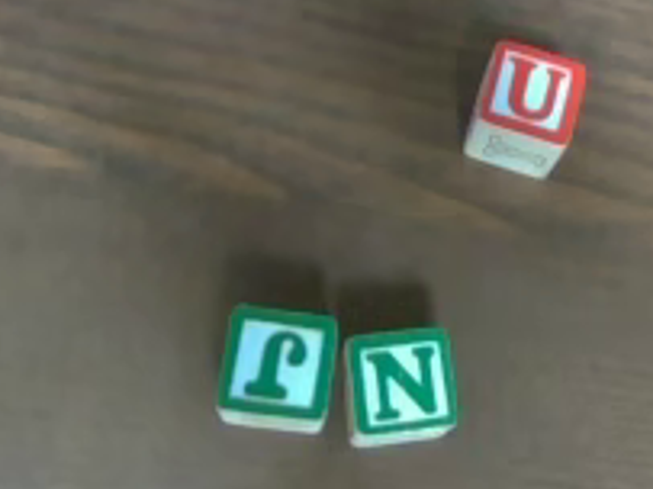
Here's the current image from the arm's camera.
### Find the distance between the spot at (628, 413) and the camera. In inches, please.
~12.9in

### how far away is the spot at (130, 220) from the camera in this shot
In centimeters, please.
~34.2cm

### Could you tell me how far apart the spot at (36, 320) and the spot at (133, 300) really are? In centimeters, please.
~2.8cm

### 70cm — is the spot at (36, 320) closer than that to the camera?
yes

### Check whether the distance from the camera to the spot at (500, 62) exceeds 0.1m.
yes

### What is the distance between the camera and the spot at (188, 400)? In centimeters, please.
~32.6cm

